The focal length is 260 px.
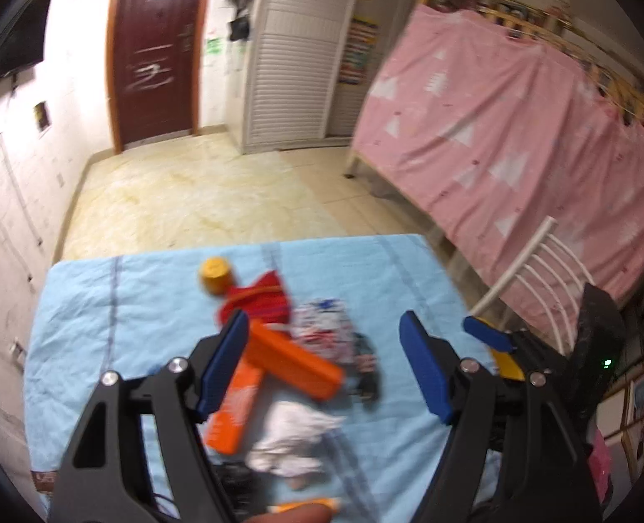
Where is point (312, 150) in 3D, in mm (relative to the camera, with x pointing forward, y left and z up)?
(2192, 87, 1009)

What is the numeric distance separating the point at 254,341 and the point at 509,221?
1.323 meters

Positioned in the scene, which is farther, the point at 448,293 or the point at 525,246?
the point at 525,246

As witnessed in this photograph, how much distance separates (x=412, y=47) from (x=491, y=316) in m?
1.759

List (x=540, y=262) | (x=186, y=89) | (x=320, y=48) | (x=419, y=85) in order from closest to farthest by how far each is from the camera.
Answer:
(x=540, y=262) < (x=419, y=85) < (x=320, y=48) < (x=186, y=89)

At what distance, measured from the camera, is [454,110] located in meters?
1.116

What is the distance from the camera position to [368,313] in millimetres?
285

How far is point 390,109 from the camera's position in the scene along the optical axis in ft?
4.642

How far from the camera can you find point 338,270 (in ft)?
1.042

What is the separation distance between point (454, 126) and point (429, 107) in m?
0.194

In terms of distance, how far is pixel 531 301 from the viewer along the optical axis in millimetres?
950

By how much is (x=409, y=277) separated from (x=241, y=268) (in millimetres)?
216

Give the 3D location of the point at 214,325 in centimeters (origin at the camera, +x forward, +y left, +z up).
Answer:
(23.7, 10.8, -6.5)

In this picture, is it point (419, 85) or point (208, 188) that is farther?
point (208, 188)

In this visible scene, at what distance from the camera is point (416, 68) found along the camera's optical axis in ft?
3.865

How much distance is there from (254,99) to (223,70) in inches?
25.24

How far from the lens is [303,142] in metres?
2.148

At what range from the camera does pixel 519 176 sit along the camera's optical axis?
949 mm

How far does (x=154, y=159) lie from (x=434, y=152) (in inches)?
83.71

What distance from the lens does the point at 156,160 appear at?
5.585 ft

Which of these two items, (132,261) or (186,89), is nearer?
(132,261)

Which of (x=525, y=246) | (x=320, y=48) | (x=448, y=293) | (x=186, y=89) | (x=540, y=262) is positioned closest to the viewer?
(x=448, y=293)

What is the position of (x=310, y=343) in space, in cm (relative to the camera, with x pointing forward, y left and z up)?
(21.9, 1.0, -7.3)
